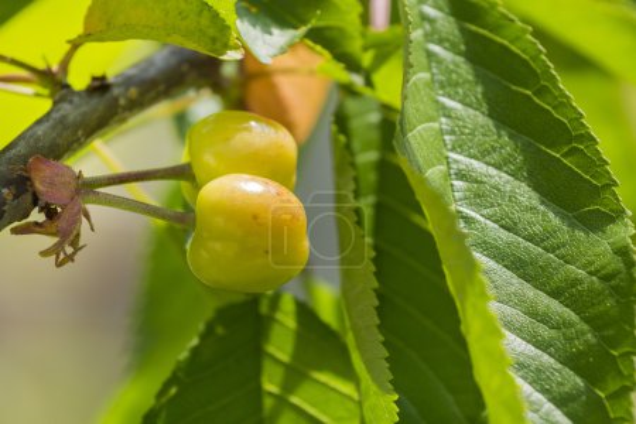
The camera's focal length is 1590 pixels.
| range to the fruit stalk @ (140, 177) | 10.6 in. |
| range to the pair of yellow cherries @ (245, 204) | 10.2 in. |
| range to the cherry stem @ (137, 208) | 10.4 in. |
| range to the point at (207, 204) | 10.3 in. |
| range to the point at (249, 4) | 11.6 in. |
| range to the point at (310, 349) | 12.7 in. |
